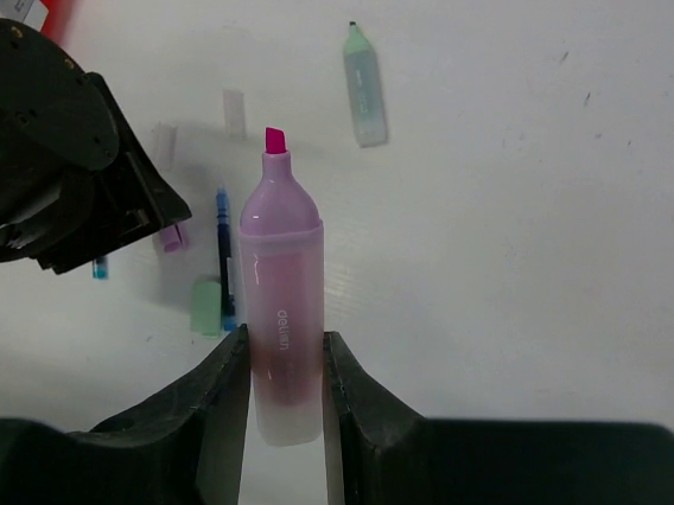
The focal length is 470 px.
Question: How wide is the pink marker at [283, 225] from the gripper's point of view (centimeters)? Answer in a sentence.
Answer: Side to side, the width of the pink marker at [283, 225] is about 2.3 cm.

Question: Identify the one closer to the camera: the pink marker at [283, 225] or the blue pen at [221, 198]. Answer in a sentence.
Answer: In the comparison between the pink marker at [283, 225] and the blue pen at [221, 198], the closer to the camera is the pink marker.

